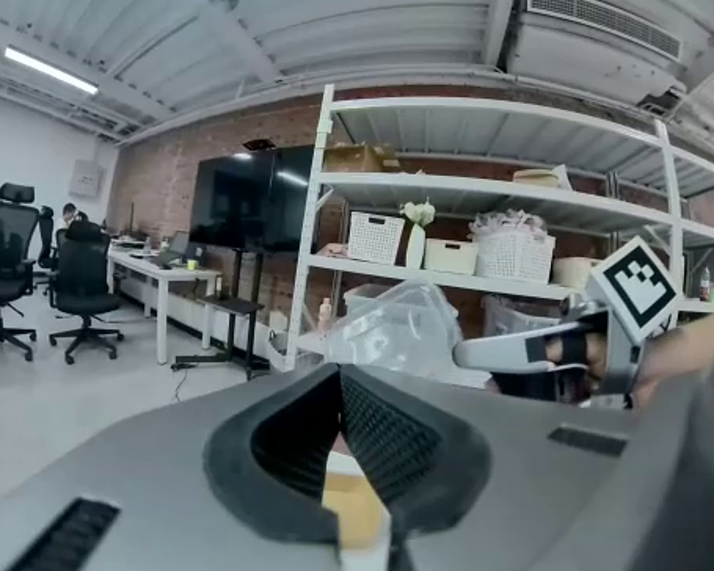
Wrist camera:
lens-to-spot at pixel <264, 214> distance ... 1.41 metres
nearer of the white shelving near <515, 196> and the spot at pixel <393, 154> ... the white shelving near <515, 196>
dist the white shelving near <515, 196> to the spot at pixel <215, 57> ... 2.89 metres
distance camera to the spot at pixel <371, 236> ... 1.08 metres
